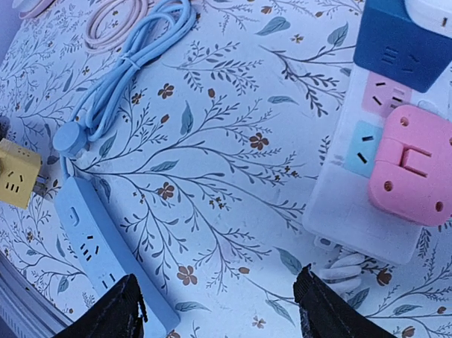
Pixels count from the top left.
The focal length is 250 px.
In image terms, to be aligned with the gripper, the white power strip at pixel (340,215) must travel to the left.
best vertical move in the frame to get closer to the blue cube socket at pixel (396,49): up
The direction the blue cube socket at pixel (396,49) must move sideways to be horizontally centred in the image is left.
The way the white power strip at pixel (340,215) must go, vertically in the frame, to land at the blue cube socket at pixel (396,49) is up.
